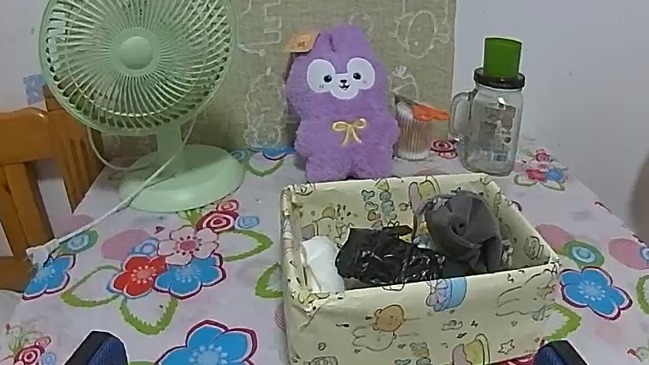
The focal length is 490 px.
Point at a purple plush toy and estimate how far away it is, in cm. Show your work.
Position in the image: (335, 88)
Endpoints: (296, 112), (387, 96)
Span in pixels = sqrt((387 - 296)**2 + (112 - 96)**2) = 92 px
True span ~ 12.4 cm
Distance from the camera = focal length * true span / span in pixels = 490 * 12.4 / 92 = 66.0 cm
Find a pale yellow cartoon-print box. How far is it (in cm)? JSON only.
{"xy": [370, 335], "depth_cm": 31.4}
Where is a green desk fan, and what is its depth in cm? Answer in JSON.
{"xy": [137, 31], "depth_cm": 43.8}
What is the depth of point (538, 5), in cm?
68.6
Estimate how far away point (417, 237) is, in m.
0.39
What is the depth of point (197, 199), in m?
0.60
